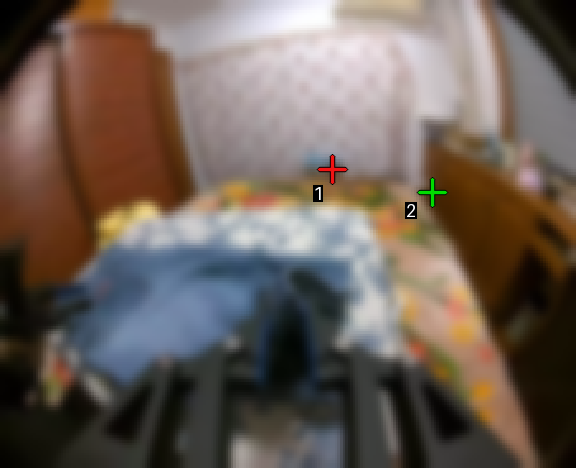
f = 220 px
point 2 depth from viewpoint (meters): 1.66
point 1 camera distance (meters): 1.85
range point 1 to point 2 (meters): 0.95
